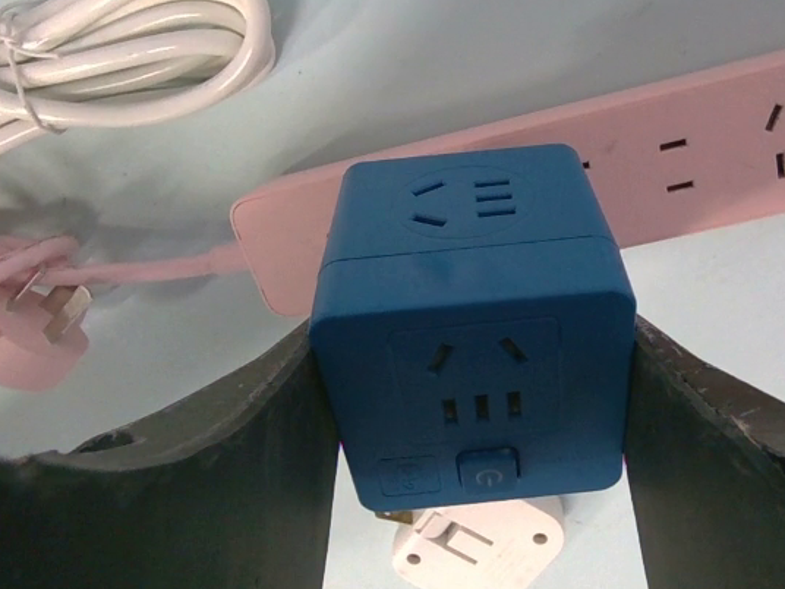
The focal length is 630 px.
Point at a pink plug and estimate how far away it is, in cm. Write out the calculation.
Location: (15, 336)
Edges: (19, 293), (19, 389)
Apparent size = 389 − 293 = 96 px
True size ≈ 3.1 cm
Distance = focal length × true size / apparent size = 630 × 3.1 / 96 = 20.3 cm
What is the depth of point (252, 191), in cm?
20.0
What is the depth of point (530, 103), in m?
0.205
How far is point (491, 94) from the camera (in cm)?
20.5
